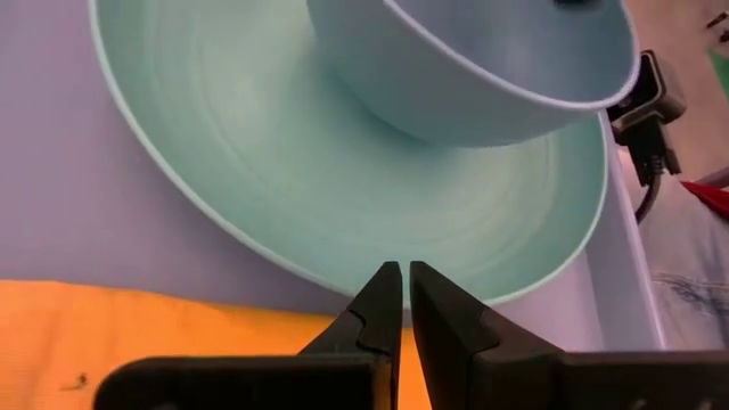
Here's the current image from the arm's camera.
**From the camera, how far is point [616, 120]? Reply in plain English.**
The depth of point [616, 120] is 25.9 cm.

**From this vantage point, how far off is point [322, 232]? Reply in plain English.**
Point [322, 232] lies at roughly 15.6 cm from the camera.

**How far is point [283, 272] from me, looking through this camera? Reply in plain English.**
The z-distance from the camera to point [283, 272] is 15.0 cm.

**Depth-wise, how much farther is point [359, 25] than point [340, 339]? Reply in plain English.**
Subtracting the depth of point [340, 339] from that of point [359, 25] gives 5.4 cm.

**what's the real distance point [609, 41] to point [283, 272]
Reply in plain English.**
The distance from point [609, 41] to point [283, 272] is 17.3 cm.

